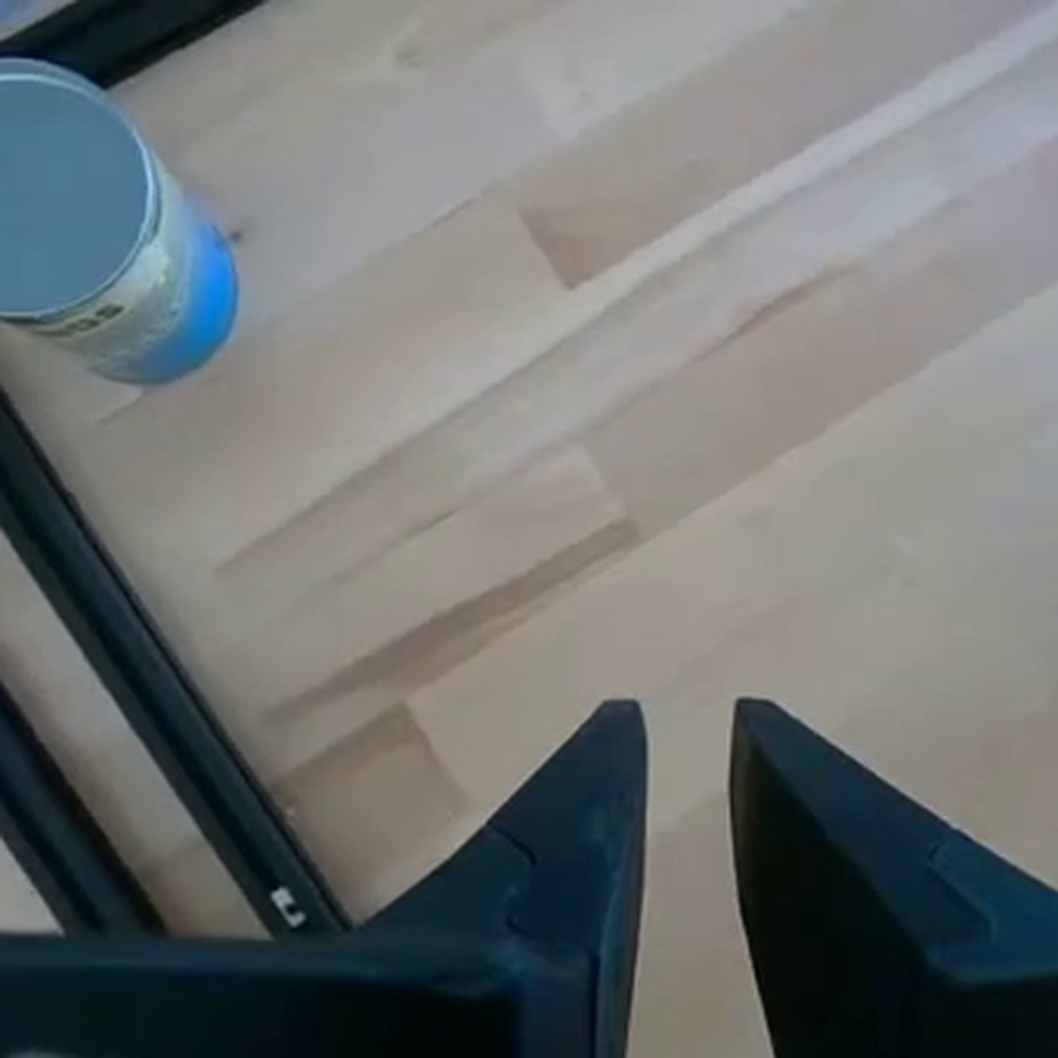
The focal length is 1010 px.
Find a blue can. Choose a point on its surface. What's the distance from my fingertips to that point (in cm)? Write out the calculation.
Where the fingertips would meet: at (680, 742), depth ≈ 11.0 cm
Blue can: at (54, 211), depth ≈ 26.2 cm
Forward = object depth − fingertip depth = 26.2 − 11.0 = 15.2 cm
Right of the fingertips ≈ -15.1 cm
Down from the fingertips ≈ -11.3 cm
Distance = √(forward² + right² + down²) = √(15.2² + (-15.1)² + (-11.3)²) = 24.2 cm
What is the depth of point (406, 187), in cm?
36.6
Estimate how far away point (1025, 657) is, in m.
0.39
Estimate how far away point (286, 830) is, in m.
0.35
